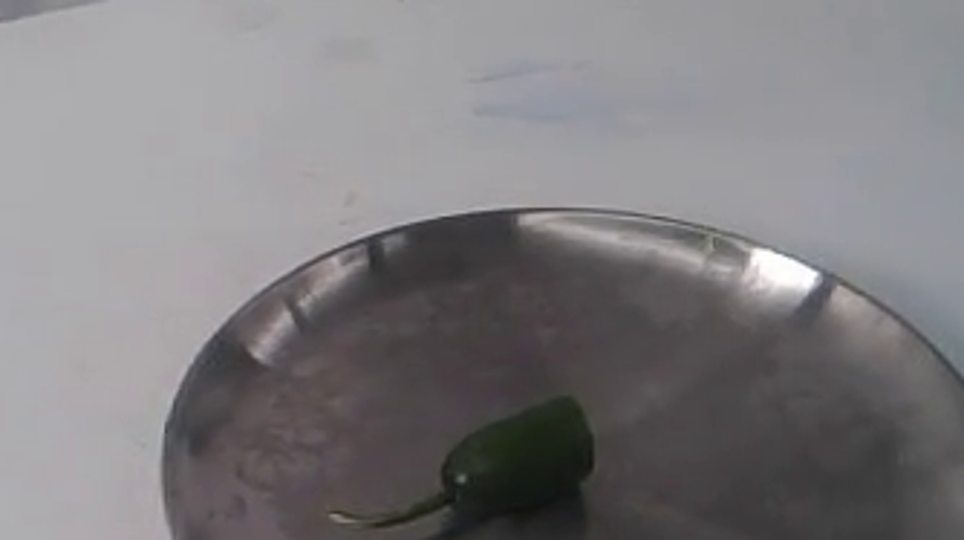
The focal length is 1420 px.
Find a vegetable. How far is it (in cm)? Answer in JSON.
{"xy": [529, 457], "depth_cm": 43.7}
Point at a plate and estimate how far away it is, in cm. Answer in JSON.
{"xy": [786, 535], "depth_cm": 43.0}
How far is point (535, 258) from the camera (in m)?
0.544
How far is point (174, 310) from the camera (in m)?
0.548
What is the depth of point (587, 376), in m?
0.496
